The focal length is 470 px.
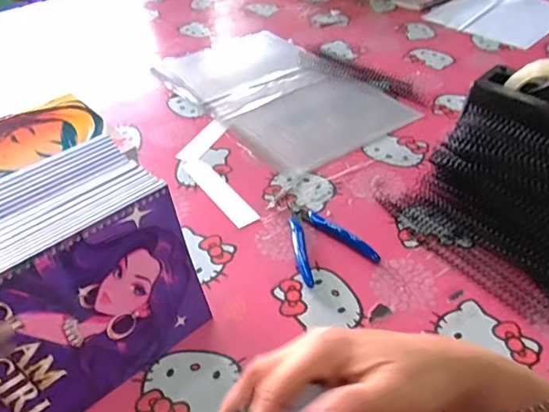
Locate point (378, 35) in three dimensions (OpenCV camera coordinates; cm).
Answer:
(20.1, -33.3, 92.5)

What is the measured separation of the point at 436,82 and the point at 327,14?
33.7cm

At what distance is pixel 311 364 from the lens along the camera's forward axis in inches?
9.46

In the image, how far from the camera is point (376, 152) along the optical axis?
64.7cm

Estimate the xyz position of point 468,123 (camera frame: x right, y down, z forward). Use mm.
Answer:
(224, -95, 556)

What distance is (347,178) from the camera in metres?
0.602

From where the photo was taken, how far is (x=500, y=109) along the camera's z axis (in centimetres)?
56.6

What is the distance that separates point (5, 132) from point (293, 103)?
41.3cm

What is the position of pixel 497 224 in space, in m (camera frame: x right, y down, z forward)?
(0.237, 0.020, 0.516)

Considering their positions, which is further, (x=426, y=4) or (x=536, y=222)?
(x=426, y=4)

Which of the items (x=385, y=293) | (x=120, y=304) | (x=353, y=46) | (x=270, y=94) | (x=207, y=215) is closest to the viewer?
(x=120, y=304)

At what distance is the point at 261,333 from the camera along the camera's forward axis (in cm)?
43.6

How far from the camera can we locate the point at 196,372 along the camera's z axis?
1.322 ft

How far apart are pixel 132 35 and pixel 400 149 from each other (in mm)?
593

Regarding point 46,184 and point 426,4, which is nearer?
point 46,184

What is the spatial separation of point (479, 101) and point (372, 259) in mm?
244

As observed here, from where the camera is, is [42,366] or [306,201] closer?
[42,366]

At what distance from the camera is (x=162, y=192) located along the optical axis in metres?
0.372

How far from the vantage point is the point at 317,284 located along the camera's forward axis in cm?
47.5

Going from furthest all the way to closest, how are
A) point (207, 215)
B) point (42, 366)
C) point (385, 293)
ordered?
1. point (207, 215)
2. point (385, 293)
3. point (42, 366)

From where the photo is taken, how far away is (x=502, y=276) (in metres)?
0.484

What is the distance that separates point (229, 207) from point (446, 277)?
250 millimetres

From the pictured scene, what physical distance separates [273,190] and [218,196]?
0.226 feet
